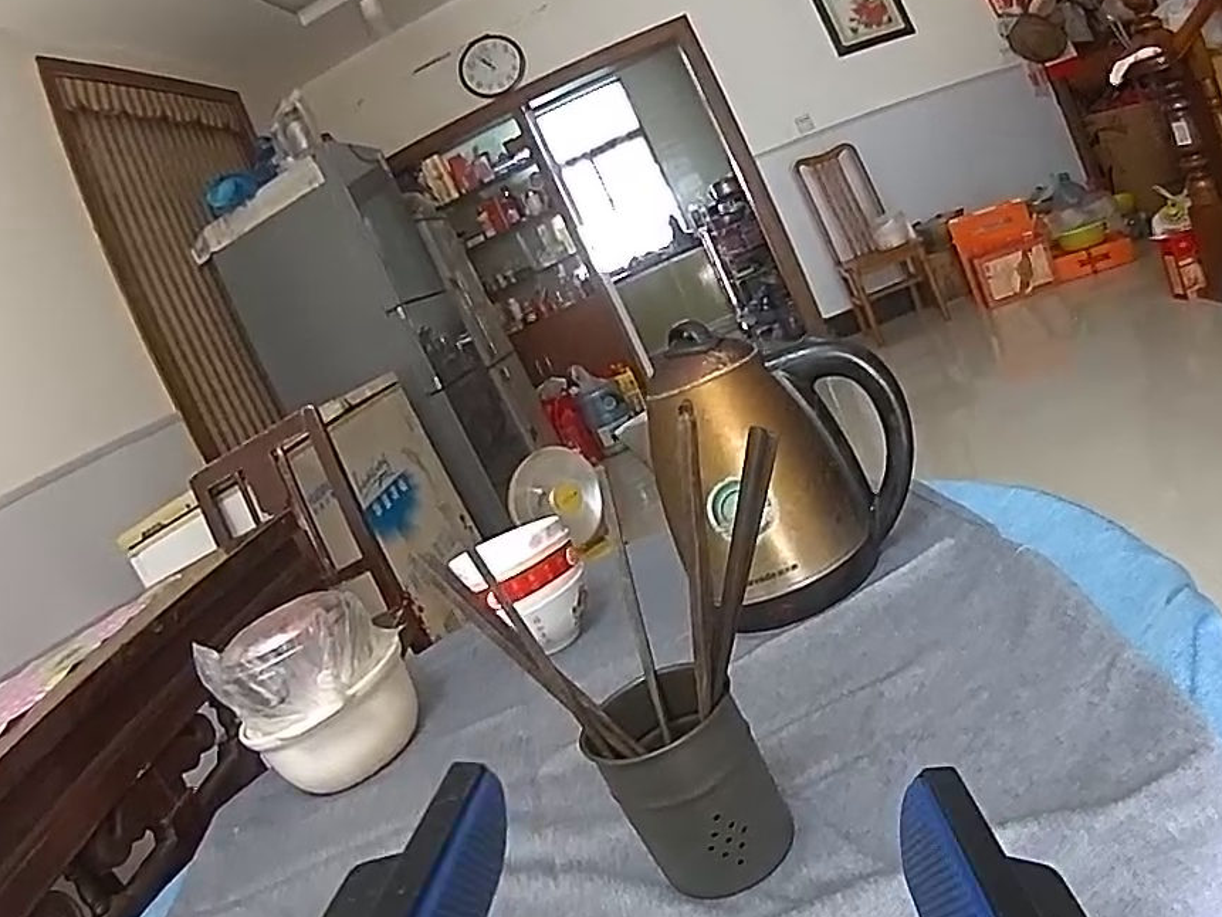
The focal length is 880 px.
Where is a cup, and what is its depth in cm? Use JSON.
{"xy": [698, 799], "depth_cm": 40.1}
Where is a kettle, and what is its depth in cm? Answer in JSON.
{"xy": [825, 524], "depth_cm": 65.3}
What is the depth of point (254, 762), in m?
0.925
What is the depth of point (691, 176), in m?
4.716
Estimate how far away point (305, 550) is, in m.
1.184
